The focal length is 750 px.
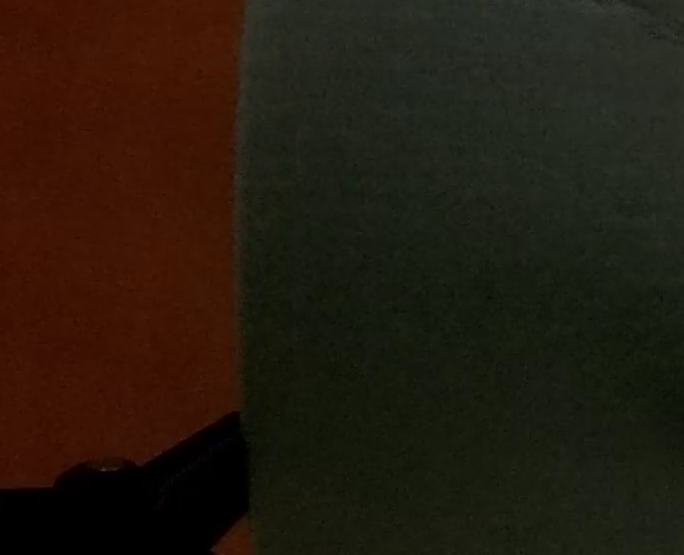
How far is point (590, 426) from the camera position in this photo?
0.114m

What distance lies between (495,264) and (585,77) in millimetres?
29

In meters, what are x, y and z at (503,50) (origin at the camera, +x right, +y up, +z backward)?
(0.019, 0.028, -0.089)

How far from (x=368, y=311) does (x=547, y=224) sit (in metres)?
0.028

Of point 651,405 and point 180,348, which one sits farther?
point 180,348

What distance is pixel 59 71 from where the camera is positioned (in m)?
0.347

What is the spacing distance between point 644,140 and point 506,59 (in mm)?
22

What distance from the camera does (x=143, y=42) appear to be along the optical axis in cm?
34.8

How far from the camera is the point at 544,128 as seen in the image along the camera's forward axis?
3.63 inches

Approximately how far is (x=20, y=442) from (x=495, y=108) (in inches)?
10.98

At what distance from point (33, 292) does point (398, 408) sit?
9.93 inches

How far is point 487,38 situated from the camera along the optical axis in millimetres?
88

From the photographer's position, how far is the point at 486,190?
9.7cm

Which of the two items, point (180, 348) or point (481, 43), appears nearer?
point (481, 43)

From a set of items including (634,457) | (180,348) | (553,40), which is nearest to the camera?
(553,40)

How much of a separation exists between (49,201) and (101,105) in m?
0.052

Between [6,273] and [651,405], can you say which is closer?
[651,405]

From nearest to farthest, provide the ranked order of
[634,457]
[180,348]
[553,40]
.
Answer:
1. [553,40]
2. [634,457]
3. [180,348]

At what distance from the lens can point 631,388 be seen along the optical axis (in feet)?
0.361

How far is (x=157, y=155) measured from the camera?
33.0cm

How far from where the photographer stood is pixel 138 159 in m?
0.331

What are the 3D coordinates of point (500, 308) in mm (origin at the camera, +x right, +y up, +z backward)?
(22, -4, -105)

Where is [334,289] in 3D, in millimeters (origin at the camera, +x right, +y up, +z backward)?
(-1, -2, -106)
